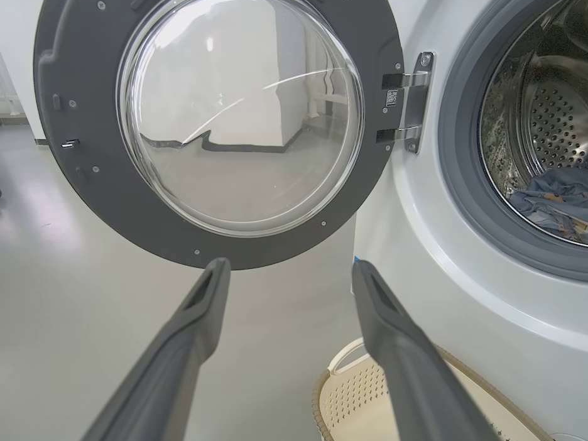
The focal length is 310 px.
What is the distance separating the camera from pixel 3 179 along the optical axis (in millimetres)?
1327

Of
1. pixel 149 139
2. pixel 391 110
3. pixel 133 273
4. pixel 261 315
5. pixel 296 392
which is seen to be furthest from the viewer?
pixel 133 273

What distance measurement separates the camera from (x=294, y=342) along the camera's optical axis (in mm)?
633

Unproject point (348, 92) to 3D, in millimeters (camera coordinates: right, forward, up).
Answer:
(64, 364, 150)

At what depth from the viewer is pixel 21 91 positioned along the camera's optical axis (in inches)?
55.60

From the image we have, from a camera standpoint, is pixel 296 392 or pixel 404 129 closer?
pixel 404 129

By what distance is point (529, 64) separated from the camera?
1.840 ft

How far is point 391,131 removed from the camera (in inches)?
17.71

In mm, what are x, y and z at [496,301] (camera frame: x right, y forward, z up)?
(274, 424, -109)

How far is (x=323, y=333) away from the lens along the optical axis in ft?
2.140

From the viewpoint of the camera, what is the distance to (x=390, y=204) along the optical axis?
52.8 centimetres

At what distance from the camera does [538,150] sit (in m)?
0.619

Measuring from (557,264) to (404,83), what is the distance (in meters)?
0.286

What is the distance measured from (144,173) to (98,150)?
0.179ft

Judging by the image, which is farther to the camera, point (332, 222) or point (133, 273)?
point (133, 273)

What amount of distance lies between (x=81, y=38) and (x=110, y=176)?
146 millimetres

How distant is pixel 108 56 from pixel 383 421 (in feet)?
2.026

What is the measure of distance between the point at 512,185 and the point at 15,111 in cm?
249.4

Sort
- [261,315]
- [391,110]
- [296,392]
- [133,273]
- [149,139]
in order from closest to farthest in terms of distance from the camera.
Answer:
1. [149,139]
2. [391,110]
3. [296,392]
4. [261,315]
5. [133,273]

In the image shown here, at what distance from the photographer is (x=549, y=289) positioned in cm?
36.7

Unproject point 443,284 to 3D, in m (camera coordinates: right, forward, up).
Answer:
(0.227, 0.478, -0.098)

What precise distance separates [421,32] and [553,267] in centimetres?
33.0

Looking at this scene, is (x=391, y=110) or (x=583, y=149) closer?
(x=391, y=110)
